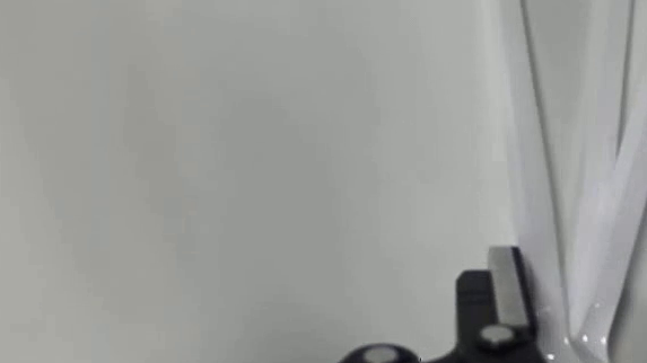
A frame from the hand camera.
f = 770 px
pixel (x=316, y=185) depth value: 17.7 cm.
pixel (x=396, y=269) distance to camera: 18.0 cm.
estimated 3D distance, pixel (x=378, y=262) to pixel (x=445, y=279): 1.6 cm.
